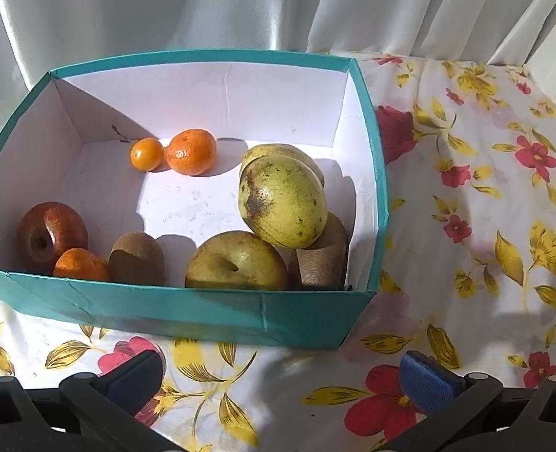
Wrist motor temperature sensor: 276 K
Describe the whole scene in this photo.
An open box with a white inside and teal edges holds a mix of fruit, including orange, brown and yellow-green pieces. It sits on a cloth printed with flowers and leaves, with a pale curtain behind it. Two dark gripper fingers with blue pads show at the bottom edge.
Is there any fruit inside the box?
Yes, several pieces.
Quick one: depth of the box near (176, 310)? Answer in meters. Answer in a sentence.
Measured from the camera, the box near (176, 310) is 0.193 meters away.
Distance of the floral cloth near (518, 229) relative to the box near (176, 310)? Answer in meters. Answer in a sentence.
The real-world distance between the box near (176, 310) and the floral cloth near (518, 229) is approximately 0.330 meters.
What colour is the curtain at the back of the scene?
The curtain is a pale silvery white.
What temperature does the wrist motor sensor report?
The wrist motor sensor reports 276 K.
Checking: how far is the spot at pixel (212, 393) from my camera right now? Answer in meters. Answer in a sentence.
Measured from the camera, the spot at pixel (212, 393) is 0.237 meters away.
